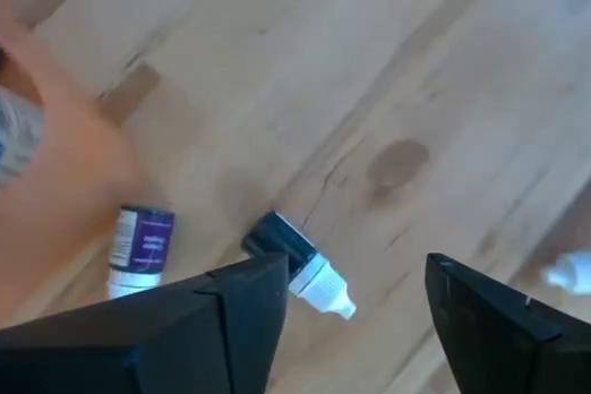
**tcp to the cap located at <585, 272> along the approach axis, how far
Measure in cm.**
Looks like 2.1 cm.

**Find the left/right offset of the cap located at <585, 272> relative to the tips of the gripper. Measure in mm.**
Maybe 85 mm right.

